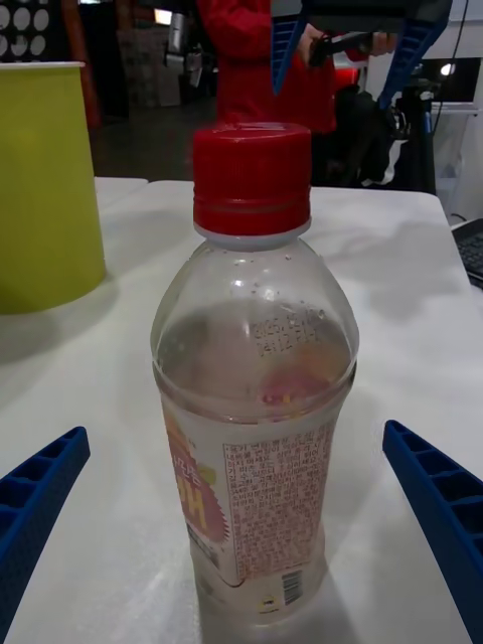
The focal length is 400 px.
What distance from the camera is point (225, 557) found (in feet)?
0.511

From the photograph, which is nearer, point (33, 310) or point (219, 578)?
point (219, 578)

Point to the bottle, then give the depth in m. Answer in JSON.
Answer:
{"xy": [252, 382], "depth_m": 0.105}

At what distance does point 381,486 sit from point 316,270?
18.8cm

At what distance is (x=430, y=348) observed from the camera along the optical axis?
0.356m

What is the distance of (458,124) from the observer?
6.769ft

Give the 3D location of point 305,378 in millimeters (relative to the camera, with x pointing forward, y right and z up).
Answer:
(107, 18, -15)

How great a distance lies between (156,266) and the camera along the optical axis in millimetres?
518

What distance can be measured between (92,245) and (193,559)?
0.363m

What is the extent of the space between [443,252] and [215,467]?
0.510 metres

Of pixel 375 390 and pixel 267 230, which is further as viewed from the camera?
pixel 375 390

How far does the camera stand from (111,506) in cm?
23.8

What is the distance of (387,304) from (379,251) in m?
0.143

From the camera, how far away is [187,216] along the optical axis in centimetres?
67.6

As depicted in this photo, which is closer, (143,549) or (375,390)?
(143,549)

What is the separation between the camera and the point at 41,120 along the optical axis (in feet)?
1.145

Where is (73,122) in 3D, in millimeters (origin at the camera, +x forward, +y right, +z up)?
(382, -162, 197)

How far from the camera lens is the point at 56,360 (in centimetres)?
35.9
